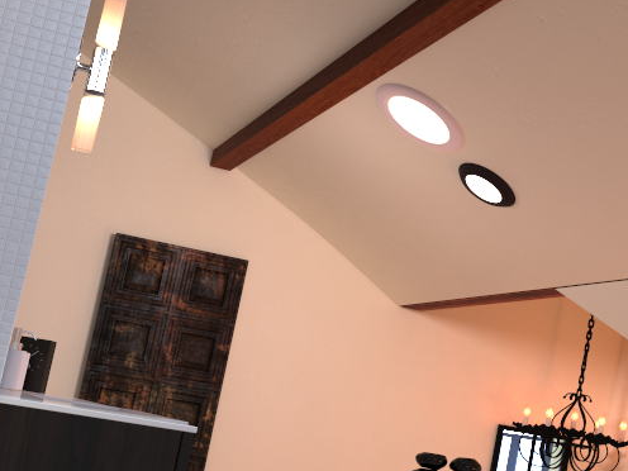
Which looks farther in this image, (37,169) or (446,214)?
(446,214)

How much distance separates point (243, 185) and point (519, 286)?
1620 mm

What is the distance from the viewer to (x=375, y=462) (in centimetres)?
559

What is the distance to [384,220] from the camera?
4.90 m

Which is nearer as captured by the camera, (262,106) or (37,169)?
(37,169)

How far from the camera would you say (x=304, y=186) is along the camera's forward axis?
17.0 feet

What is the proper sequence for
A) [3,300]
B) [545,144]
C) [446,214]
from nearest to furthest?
[3,300]
[545,144]
[446,214]

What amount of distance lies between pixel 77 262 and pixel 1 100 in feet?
11.5

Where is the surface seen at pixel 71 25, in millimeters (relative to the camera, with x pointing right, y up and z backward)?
(-388, 334, -1838)

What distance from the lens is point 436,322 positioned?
18.9 ft

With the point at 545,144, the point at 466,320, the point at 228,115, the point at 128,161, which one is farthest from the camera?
the point at 466,320

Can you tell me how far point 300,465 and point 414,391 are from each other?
2.32 feet

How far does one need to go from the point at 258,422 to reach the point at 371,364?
25.8 inches

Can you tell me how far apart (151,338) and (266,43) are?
1728mm

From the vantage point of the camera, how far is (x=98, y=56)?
2.27 meters

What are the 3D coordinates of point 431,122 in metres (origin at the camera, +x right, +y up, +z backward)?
(0.40, 0.38, -3.82)

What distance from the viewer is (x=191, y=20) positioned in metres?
4.32

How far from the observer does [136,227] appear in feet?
17.5

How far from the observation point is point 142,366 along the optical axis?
5.20 meters

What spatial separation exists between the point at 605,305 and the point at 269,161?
1796 millimetres

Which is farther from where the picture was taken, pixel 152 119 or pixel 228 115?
pixel 152 119

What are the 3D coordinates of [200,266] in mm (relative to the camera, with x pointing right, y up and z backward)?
(-537, -149, -5334)

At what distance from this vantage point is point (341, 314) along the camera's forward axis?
561cm
